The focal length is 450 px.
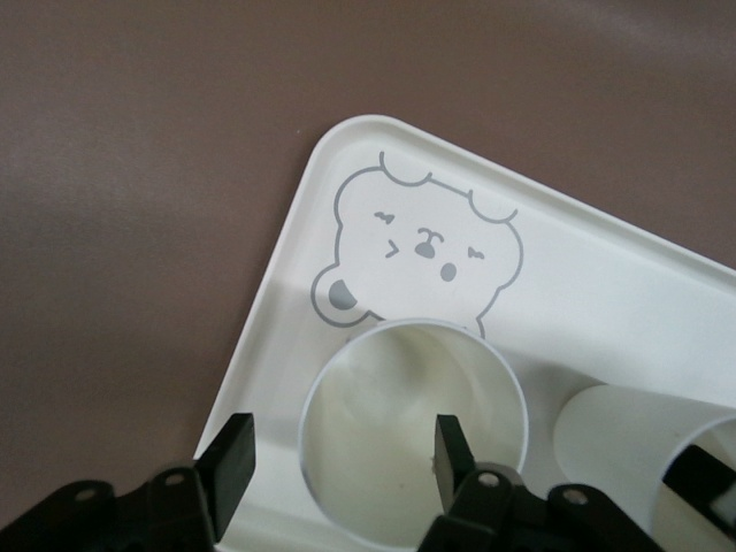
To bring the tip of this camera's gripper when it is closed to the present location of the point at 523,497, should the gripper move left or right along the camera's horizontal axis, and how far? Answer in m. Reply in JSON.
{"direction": "right", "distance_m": 0.049}

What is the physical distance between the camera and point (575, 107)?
0.241 m

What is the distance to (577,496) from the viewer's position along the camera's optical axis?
4.02 inches

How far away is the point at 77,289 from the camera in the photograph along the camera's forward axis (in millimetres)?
209

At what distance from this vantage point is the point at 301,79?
22.1cm

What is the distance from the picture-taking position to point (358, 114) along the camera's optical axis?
225mm

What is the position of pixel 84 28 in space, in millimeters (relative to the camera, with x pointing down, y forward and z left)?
(-119, 208, 135)

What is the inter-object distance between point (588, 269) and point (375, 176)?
0.411 ft

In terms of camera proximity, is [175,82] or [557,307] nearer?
[175,82]

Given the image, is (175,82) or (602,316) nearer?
(175,82)

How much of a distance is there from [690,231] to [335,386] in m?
0.217

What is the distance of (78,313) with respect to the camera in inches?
8.23

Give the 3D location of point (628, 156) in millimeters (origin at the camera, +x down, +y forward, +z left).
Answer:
(-69, 245, -142)

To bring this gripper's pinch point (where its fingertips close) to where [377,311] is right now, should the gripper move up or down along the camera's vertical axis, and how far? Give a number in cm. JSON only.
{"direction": "up", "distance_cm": 4.7}

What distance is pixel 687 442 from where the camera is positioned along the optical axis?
0.158 m

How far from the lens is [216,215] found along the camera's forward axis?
217 millimetres

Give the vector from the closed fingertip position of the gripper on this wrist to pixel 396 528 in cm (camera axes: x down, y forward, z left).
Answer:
(2.3, -1.1, -1.9)

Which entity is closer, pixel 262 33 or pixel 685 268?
pixel 262 33

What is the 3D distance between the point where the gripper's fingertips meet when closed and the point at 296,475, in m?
0.071

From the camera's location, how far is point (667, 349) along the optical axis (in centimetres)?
24.8

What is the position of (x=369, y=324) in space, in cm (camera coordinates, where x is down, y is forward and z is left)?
(2.2, 22.5, 0.1)

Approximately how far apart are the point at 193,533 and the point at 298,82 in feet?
0.658

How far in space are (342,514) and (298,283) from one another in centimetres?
10.8

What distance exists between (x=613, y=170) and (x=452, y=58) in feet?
0.353

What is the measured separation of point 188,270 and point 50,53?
0.118 meters
